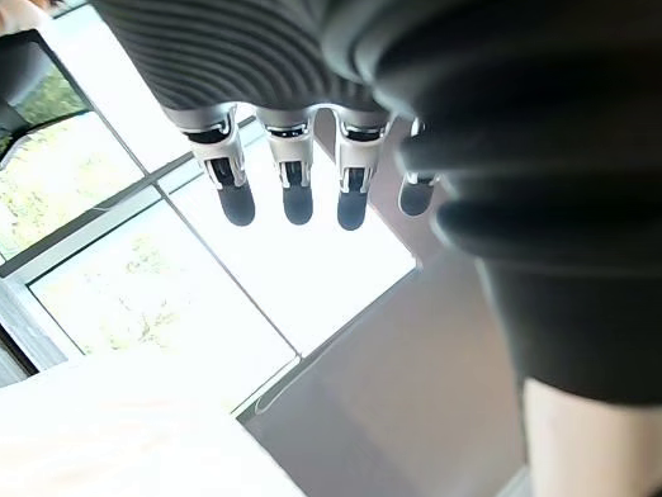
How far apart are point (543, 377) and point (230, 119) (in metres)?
0.107

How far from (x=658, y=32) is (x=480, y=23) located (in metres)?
0.019

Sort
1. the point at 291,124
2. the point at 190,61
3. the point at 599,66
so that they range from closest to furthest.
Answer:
1. the point at 599,66
2. the point at 190,61
3. the point at 291,124

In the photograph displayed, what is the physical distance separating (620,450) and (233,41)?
10.0 centimetres

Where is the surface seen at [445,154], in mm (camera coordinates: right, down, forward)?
(18, -15, 64)

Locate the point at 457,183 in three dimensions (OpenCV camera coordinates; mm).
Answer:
(21, -11, 66)

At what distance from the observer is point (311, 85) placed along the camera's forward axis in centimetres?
8.9

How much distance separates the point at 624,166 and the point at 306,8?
5.2 cm

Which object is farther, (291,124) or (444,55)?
(291,124)

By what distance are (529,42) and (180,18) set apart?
62 mm

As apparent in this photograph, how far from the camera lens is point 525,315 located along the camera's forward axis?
0.212ft

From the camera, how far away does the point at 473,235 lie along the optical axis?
0.065 m

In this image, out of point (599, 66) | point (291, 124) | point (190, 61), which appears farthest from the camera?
point (291, 124)

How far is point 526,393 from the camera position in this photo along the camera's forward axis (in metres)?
0.072

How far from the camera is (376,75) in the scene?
0.211 ft

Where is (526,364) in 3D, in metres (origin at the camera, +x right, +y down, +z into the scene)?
(0.035, 0.021, 0.069)

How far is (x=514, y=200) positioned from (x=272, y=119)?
0.301ft

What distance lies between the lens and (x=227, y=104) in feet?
0.345

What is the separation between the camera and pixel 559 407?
6.6 cm

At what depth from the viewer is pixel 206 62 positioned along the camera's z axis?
0.279ft

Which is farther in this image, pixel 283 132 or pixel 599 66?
pixel 283 132

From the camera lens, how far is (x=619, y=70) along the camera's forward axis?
0.048m

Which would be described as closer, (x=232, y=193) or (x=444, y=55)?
(x=444, y=55)
